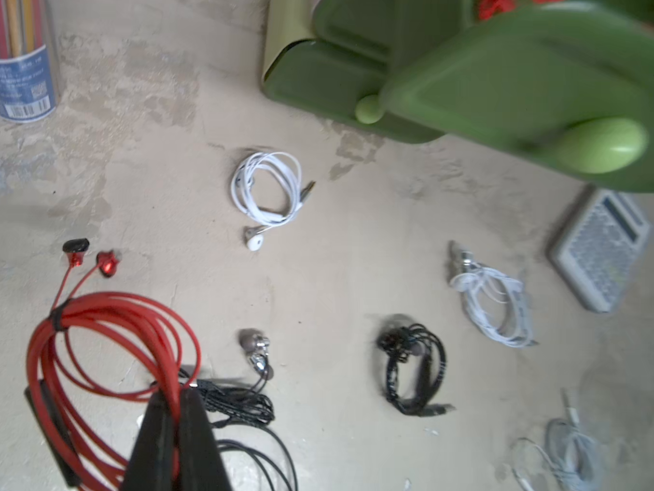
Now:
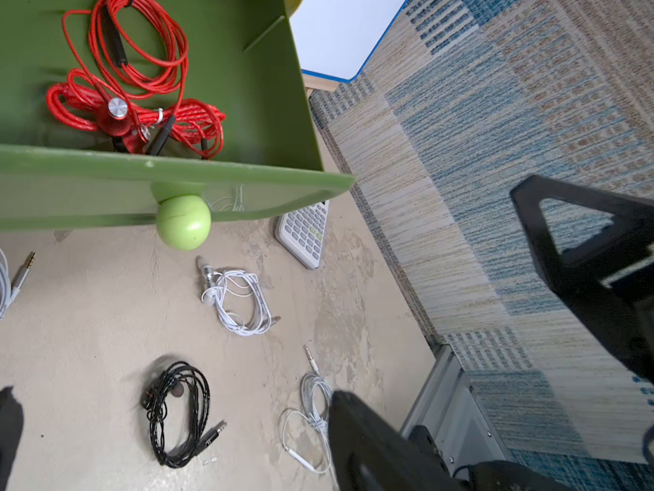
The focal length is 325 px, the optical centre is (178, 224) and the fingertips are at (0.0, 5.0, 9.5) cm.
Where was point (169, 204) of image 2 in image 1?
[595, 124]
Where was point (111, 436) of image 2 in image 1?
[348, 354]
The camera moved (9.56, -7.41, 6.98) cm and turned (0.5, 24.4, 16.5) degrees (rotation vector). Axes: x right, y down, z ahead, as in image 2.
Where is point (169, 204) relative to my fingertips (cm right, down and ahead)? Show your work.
Match in image 1: (595, 124)
Lens distortion: small
With the camera's turn undone = (595, 124) rotated by (-0.5, -24.4, -16.5) degrees = (321, 92)
Disparity in x = 321 − 169 = 152 px
Pixels from centre = 321 − 178 = 143 px
Depth = (focal length × move right − pixels from centre × move ahead) ÷ disparity = (325 × 9.56 − 143 × 6.98) ÷ 152 = (3107 − 998.14) ÷ 152 = 2108.86 ÷ 152 = 13.9 cm
Right of the camera = (x − centre x) × depth ÷ focal length = (169 − 178) × 13.9 ÷ 325 = -0.4 cm
Down from the camera = (y − centre y) × depth ÷ focal length = (204 − 224) × 13.9 ÷ 325 = -0.9 cm
Offset = (right, down, depth) − fingertips = (-0.4, -0.9, 13.9) − (0.0, 5.0, 9.5) = (-0.4, -5.9, 4.4) cm
Is that point where the fingertips would close? no
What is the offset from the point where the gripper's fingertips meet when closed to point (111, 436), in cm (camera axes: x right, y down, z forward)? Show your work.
Match in image 1: (348, 354)
Lens distortion: small
With the camera's turn undone = (348, 354) rotated by (-0.5, -24.4, -16.5) degrees = (223, 312)
Disparity in y = 312 − 436 = -124 px
Pixels from centre = 312 − 224 = 88 px
Depth = (focal length × move down − pixels from centre × move ahead) ÷ disparity = (325 × (-7.41) − 88 × 6.98) ÷ (-124) = (-2408.25 − 614.24) ÷ (-124) = -3022.49 ÷ (-124) = 24.4 cm
Right of the camera ≈ -5.1 cm
Down from the camera ≈ 14.9 cm
Offset = (right, down, depth) − fingertips = (-5.1, 14.9, 24.4) − (0.0, 5.0, 9.5) = (-5.1, 9.9, 14.9) cm
Is that point where the fingertips would close? no
